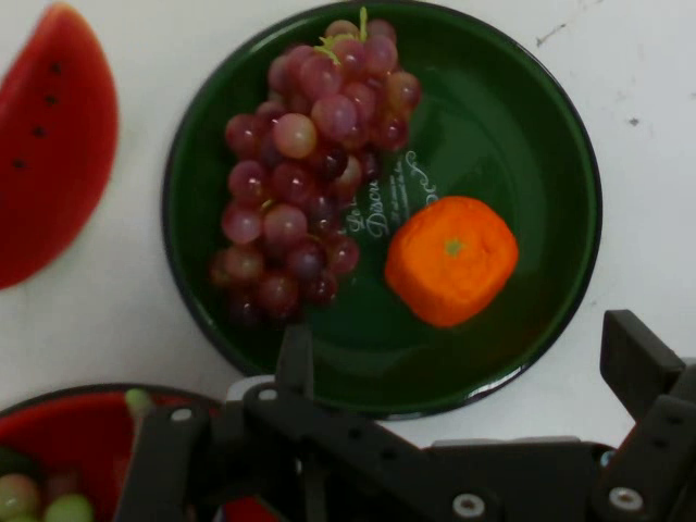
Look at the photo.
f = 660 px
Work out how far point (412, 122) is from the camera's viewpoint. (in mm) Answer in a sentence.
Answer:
Looking through the camera, point (412, 122) is about 374 mm away.
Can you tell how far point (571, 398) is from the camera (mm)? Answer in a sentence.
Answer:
Point (571, 398) sits 340 mm from the camera.
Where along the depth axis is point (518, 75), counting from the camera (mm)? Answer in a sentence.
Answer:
Point (518, 75) sits 355 mm from the camera.
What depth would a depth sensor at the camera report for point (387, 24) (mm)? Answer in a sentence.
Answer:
Looking through the camera, point (387, 24) is about 360 mm away.
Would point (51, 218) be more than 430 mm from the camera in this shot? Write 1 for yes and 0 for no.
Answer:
0
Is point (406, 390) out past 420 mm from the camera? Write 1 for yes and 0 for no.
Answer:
0
